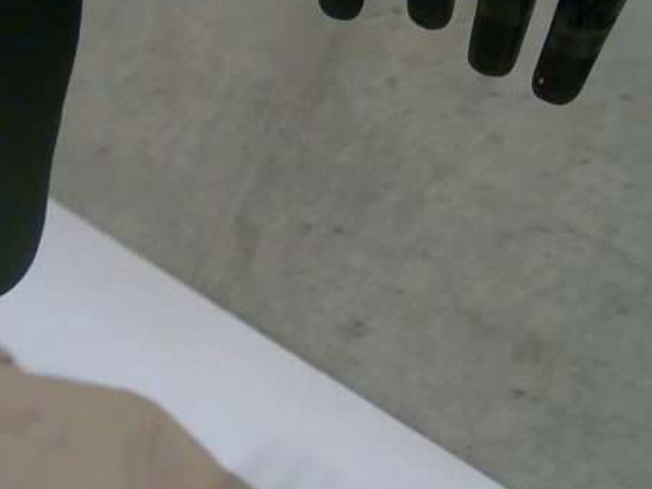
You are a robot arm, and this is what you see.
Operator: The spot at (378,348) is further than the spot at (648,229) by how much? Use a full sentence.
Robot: With the spot at (648,229) set to zero depth, the spot at (378,348) sits at 99mm.
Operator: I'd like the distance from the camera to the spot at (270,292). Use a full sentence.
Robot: Relative to the camera, the spot at (270,292) sits at a depth of 736mm.
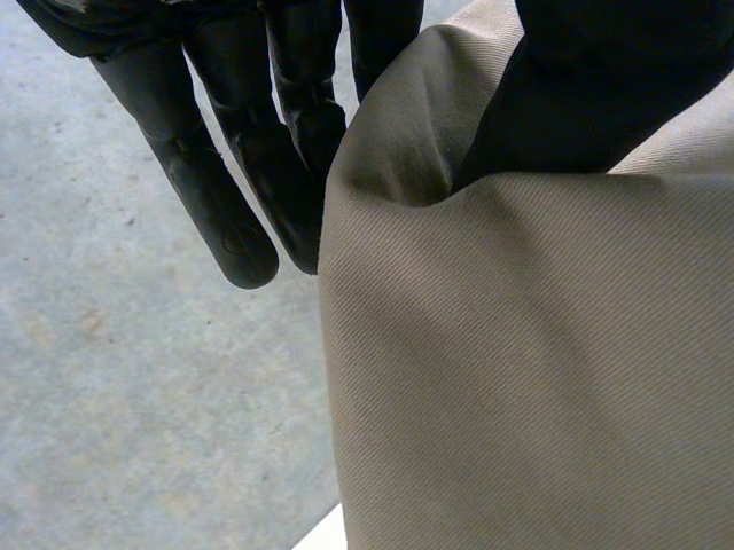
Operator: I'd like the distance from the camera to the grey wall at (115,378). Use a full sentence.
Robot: Relative to the camera, the grey wall at (115,378) sits at a depth of 583mm.
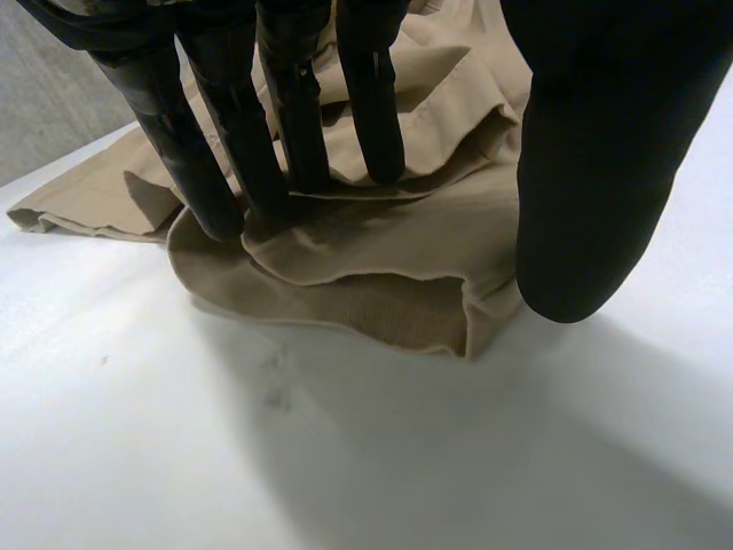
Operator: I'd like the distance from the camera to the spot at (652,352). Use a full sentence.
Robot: Relative to the camera, the spot at (652,352) sits at a depth of 116mm.
